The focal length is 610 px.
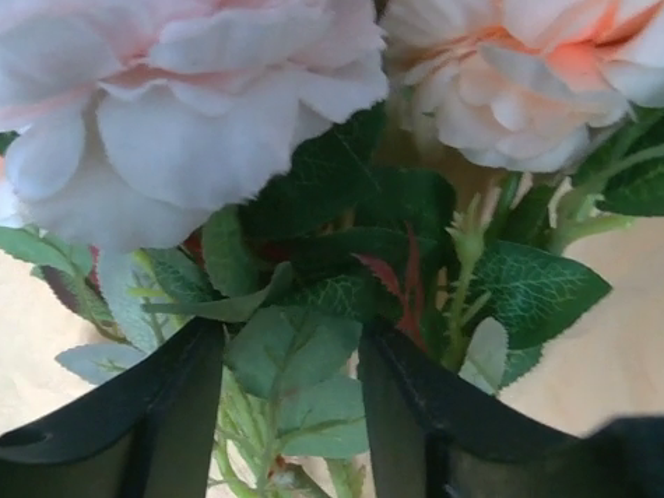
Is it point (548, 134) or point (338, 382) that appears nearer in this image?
point (548, 134)

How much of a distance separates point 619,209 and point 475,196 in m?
0.032

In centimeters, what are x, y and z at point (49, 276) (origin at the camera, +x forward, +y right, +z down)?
(17.7, -8.5, 0.8)

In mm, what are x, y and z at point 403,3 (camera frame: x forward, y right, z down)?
(112, 13, -45)

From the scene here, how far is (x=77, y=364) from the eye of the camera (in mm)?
162

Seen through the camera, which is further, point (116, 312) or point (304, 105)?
point (116, 312)

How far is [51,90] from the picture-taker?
8.0cm

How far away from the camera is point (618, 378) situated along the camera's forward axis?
0.197 m

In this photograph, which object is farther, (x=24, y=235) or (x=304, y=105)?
(x=24, y=235)

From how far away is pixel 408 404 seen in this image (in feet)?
0.285

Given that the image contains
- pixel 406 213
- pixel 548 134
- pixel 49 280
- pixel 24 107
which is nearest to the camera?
pixel 24 107

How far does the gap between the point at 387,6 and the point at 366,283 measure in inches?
2.25

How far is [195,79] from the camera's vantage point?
8.2 centimetres

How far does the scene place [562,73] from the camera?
10.6 centimetres

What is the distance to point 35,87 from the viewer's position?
3.12 inches

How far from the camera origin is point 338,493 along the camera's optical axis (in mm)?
224

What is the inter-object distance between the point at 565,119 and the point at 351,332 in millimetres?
64

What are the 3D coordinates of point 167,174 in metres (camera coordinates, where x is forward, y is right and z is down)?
(0.082, -0.023, -0.010)

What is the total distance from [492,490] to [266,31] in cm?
6.1

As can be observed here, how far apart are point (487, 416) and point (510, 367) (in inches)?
3.08

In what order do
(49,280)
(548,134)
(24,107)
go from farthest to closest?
(49,280)
(548,134)
(24,107)

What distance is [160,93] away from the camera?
8.1cm
